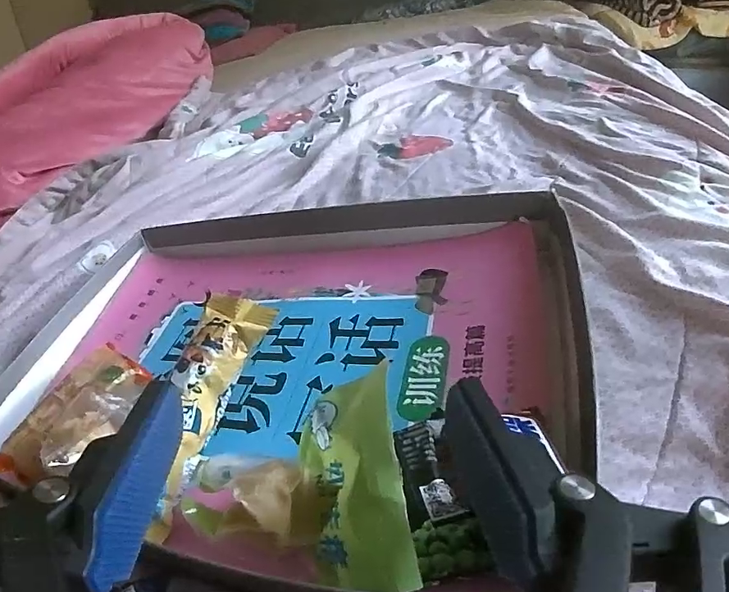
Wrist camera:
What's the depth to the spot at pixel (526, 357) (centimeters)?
21.8 centimeters or so.

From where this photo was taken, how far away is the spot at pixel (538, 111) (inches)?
I'd estimate 18.9 inches.

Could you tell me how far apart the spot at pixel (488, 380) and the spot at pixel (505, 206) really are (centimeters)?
Best guess: 11.8 centimeters.

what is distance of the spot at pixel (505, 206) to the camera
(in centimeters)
Close to 28.5 centimeters.

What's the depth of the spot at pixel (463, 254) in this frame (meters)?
Looks like 0.287 meters.

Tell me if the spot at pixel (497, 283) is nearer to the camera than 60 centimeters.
yes

